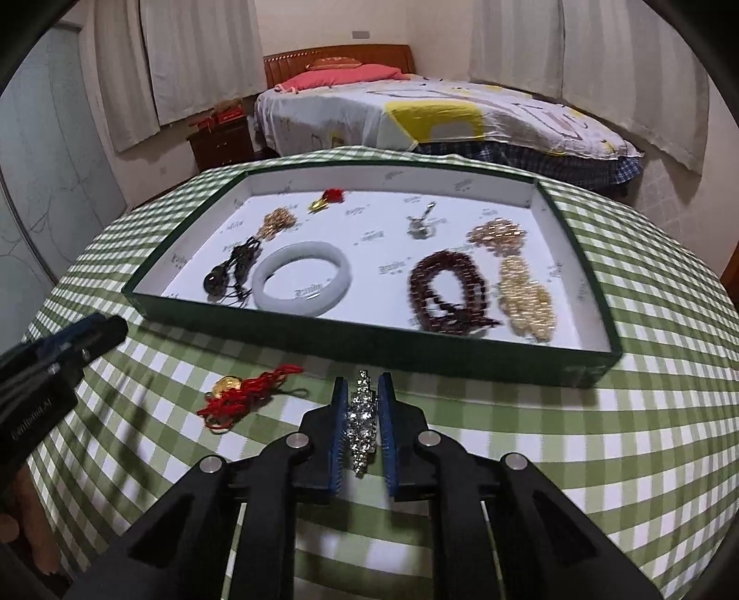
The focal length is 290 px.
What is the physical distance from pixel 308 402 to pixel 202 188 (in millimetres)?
425

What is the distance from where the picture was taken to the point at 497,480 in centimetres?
6.0

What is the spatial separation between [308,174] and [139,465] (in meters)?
0.313

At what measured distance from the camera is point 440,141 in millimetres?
460

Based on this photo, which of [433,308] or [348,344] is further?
[433,308]

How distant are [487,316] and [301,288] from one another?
12.4cm

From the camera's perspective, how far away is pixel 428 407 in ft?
0.431

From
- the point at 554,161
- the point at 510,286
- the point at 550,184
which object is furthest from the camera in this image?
the point at 554,161

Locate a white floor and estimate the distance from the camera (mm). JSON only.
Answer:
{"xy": [378, 296], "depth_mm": 181}

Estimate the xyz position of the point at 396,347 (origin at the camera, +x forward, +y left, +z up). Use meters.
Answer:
(0.128, -0.016, -0.014)

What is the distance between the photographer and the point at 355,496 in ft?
0.347

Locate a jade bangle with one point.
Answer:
(303, 277)

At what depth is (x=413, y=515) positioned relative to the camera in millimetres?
98

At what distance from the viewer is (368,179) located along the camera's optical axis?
27.6 centimetres

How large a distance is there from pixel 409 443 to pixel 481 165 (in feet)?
1.517

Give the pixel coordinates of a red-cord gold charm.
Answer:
(250, 393)

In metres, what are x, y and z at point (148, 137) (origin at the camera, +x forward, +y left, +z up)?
(1.443, 1.716, 1.441)

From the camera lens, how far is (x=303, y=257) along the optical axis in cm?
21.6

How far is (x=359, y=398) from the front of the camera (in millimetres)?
129

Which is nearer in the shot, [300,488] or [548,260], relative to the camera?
[300,488]
